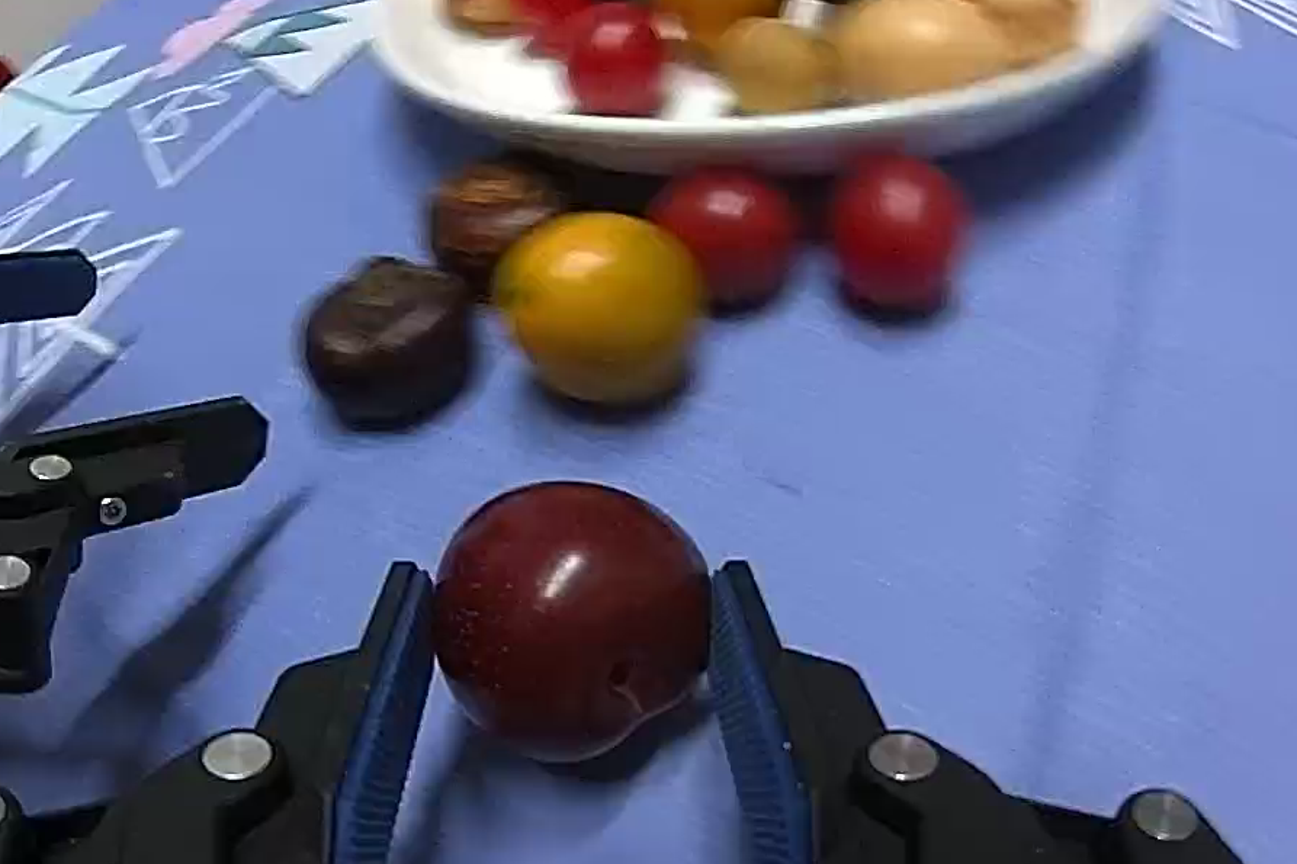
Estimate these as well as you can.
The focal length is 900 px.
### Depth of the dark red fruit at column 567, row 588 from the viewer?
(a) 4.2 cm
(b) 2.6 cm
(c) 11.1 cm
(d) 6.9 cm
c

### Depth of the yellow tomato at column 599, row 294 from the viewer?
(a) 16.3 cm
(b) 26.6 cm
a

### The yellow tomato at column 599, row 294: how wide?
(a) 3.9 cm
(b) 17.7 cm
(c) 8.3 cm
a

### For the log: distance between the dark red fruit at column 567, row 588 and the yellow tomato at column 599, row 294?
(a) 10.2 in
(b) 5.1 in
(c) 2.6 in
c

